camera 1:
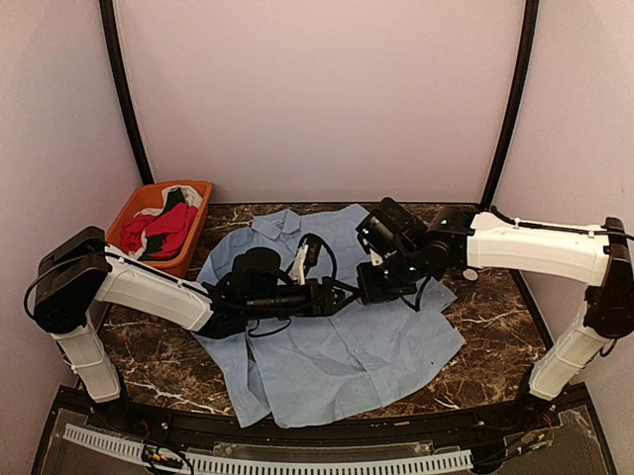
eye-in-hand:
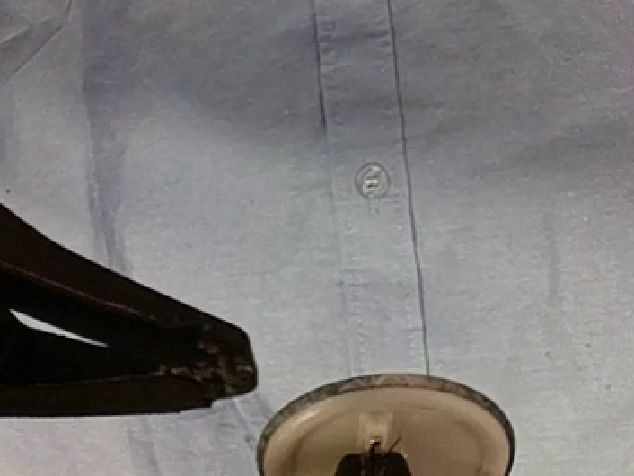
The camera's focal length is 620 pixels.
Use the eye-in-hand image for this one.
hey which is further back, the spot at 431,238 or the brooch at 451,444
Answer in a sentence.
Between the brooch at 451,444 and the spot at 431,238, the one that lies farther from the camera is the spot at 431,238.

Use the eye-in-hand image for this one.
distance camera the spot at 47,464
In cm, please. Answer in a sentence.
Measured from the camera, the spot at 47,464 is 26.4 cm away.

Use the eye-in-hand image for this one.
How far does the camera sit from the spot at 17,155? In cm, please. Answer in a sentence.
Relative to the camera, the spot at 17,155 sits at a depth of 27.7 cm.

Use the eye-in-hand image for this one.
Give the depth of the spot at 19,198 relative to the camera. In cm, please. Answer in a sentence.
Seen from the camera, the spot at 19,198 lies at a depth of 27.4 cm.

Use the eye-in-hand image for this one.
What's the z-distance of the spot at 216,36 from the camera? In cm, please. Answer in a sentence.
Along the camera's viewing axis, the spot at 216,36 is 24.4 cm out.

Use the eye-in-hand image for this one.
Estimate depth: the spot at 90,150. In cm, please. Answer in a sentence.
The spot at 90,150 sits 26.3 cm from the camera.

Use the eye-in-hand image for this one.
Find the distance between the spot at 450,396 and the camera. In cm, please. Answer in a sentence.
The z-distance from the camera to the spot at 450,396 is 9.0 cm.

